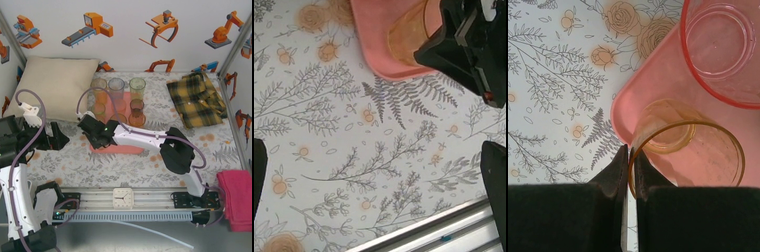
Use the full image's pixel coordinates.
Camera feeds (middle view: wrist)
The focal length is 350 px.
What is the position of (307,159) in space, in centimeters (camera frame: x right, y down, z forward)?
(-7.5, 3.5, 36.1)

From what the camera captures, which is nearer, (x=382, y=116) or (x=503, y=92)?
(x=503, y=92)

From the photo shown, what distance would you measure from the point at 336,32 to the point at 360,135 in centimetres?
11.3

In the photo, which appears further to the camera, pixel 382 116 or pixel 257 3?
pixel 382 116

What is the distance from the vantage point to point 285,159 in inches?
13.91

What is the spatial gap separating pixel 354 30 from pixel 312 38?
0.155 ft

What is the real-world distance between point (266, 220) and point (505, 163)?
0.938 ft

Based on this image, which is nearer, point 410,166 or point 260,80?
point 260,80

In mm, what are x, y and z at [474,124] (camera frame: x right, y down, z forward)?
(114, -3, 428)

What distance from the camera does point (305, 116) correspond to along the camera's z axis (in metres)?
0.360

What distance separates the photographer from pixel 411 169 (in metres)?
0.401

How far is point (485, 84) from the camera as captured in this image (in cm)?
25.0

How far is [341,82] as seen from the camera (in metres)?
0.372

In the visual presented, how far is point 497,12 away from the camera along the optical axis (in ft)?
0.666

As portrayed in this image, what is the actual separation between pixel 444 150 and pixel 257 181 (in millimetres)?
302

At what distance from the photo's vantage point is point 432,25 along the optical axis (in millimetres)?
348

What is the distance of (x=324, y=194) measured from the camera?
0.368m
